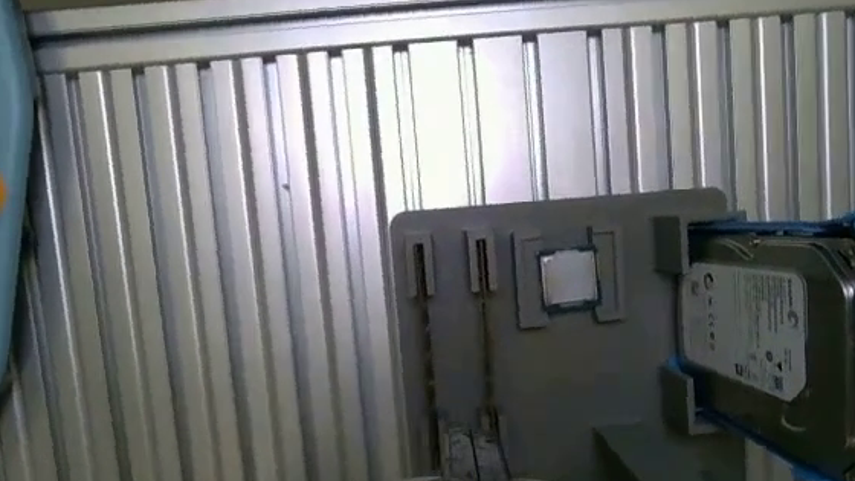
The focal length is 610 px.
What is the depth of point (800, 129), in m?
0.371
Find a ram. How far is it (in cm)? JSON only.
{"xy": [428, 359], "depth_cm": 37.1}
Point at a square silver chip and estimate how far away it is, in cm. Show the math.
Pixel: (568, 281)
Endpoints: (566, 249), (571, 307)
Span in the image = √((571 − 566)² + (307 − 249)²) = 58 px
Actual span ≈ 3.5 cm
Depth = focal length × actual span / span in the image = 610 × 3.5 / 58 = 36.8 cm
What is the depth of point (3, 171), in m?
0.335
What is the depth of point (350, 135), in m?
0.367
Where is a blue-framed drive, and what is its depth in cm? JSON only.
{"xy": [767, 342], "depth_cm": 27.9}
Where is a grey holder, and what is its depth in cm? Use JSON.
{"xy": [545, 384], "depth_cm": 37.4}
